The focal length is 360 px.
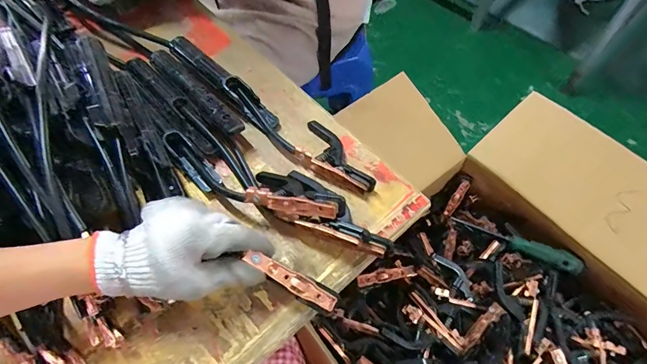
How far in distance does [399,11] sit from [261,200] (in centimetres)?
158.4

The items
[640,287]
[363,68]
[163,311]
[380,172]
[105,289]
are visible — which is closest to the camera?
[105,289]

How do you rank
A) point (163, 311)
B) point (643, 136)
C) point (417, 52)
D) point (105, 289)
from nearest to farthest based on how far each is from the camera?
point (105, 289), point (163, 311), point (643, 136), point (417, 52)

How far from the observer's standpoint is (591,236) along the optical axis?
1.655 feet

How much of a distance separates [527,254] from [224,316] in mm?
424

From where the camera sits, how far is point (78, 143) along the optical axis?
1.234ft

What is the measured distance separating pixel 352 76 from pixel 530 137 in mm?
431

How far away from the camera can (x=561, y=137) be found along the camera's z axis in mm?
534

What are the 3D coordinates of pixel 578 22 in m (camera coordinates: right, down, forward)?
(1.226, -0.763, 1.667)

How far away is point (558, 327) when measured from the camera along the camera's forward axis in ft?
1.496

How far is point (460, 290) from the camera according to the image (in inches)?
19.98

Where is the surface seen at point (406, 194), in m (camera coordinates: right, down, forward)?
(0.095, 0.014, 0.405)

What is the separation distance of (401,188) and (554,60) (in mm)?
1805

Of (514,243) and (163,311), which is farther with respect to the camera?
(514,243)

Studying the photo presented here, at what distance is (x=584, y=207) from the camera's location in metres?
0.514

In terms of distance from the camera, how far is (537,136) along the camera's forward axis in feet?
1.777

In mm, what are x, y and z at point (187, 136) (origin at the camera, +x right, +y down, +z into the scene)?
(-164, -55, 444)

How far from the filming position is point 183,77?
0.486m

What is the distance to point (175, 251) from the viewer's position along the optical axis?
0.293 meters

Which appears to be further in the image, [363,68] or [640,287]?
[363,68]

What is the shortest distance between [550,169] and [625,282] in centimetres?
18.3

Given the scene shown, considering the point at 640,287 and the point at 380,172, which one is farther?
the point at 640,287

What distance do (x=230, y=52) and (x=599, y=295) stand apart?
64.3cm
